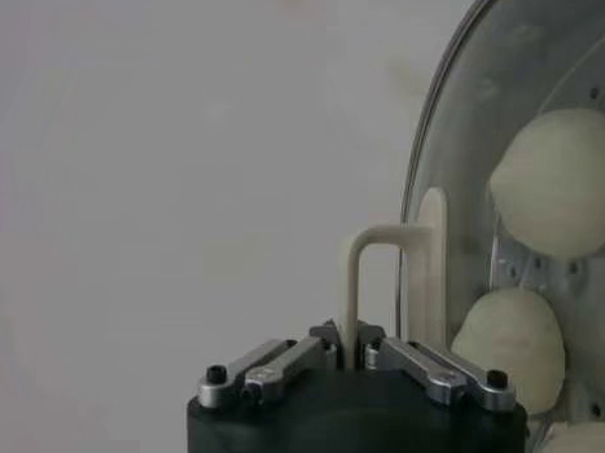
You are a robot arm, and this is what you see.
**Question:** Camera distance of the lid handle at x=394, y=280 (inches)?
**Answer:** 19.6 in.

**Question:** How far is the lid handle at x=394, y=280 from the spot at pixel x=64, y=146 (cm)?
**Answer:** 41.5 cm.

